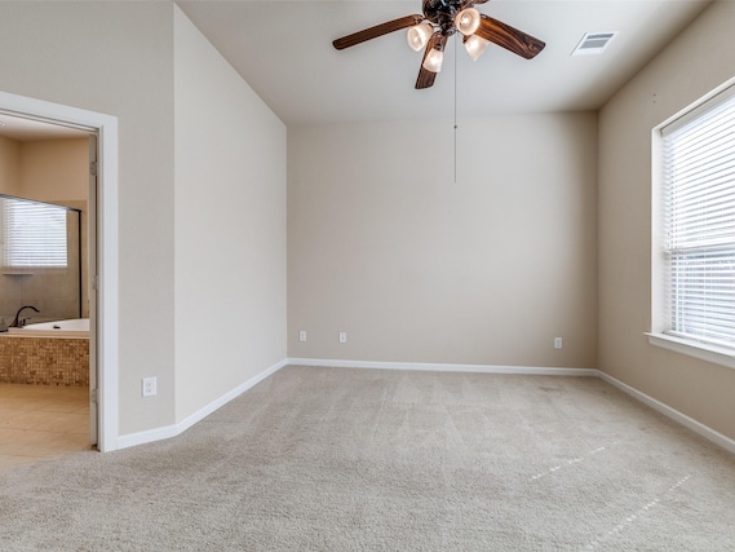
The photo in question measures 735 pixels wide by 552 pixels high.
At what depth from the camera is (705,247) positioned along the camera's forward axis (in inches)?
98.3

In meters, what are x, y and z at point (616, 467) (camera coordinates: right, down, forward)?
(1.39, 1.07, 2.04)

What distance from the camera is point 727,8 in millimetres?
2193

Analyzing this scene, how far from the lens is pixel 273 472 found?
2.00 m

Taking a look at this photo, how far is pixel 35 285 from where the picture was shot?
4.54m

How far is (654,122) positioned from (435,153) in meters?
1.94

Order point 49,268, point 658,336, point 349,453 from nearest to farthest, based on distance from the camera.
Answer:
point 349,453, point 658,336, point 49,268

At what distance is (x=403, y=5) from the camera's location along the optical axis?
2357 mm

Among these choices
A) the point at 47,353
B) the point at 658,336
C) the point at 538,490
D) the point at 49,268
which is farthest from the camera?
the point at 49,268

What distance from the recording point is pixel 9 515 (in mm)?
1639

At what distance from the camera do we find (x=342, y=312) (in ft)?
14.1

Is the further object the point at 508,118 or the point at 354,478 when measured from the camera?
the point at 508,118

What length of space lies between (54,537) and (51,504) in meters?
0.29

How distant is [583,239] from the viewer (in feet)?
12.9

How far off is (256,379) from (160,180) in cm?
207

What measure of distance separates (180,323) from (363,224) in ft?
7.67

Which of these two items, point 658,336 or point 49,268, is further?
point 49,268

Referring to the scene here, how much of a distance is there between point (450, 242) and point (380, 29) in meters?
2.48

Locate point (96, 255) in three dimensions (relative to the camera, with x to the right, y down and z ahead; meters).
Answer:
(-1.65, -0.12, 2.24)

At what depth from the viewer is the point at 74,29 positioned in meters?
2.12

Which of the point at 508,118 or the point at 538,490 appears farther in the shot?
the point at 508,118

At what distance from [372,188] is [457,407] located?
2.52 metres

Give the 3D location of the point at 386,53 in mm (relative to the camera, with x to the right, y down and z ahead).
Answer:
(152, -1729, 2859)
